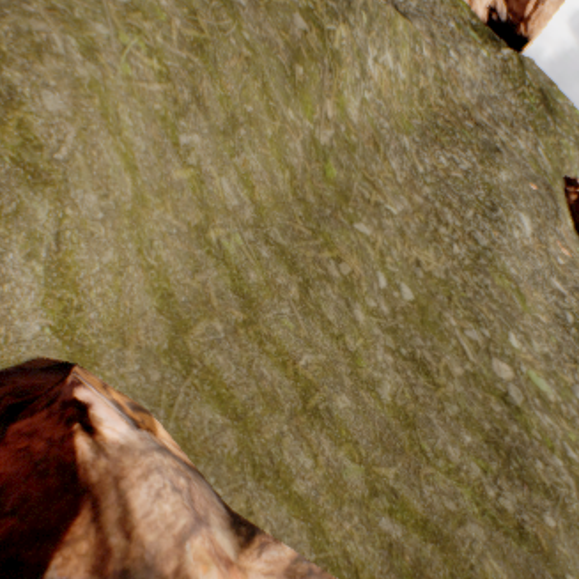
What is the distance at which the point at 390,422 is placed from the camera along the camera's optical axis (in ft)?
59.0

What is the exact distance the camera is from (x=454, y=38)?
57.4 metres

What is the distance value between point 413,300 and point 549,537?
11081 mm

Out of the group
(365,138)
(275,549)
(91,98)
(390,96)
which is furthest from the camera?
(390,96)

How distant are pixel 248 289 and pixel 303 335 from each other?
7.56ft

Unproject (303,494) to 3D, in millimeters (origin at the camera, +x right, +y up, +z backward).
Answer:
(373, -5127, -13569)

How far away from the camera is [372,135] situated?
31.7m

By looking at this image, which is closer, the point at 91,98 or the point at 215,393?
the point at 215,393

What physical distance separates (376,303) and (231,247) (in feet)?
23.5

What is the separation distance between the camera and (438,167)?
1434 inches

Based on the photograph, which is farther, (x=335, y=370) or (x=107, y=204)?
(x=335, y=370)

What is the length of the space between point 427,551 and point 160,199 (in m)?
12.1

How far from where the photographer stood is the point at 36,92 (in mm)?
13695

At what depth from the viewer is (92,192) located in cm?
1366

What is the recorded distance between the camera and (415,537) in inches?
577

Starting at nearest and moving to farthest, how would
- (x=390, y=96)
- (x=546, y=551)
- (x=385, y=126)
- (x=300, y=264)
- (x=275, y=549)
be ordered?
(x=275, y=549), (x=546, y=551), (x=300, y=264), (x=385, y=126), (x=390, y=96)

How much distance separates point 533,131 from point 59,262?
57022 mm

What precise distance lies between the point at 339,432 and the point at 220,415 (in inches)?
160

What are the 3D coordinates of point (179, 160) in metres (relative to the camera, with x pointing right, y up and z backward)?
(-3.19, 3.73, -17.82)

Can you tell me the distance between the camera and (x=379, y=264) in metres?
24.8

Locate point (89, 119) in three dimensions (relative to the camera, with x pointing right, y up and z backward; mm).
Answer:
(-4690, 3940, -14558)

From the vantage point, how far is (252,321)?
17.0 metres

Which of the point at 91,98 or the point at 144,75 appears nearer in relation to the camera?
the point at 91,98
